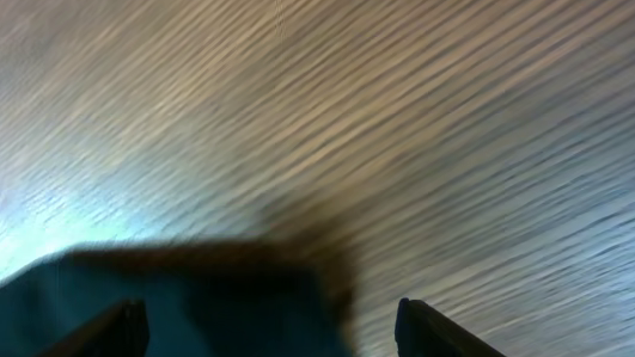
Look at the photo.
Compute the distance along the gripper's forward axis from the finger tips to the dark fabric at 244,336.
Approximately 2.2 centimetres.

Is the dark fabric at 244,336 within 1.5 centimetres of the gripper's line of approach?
No.

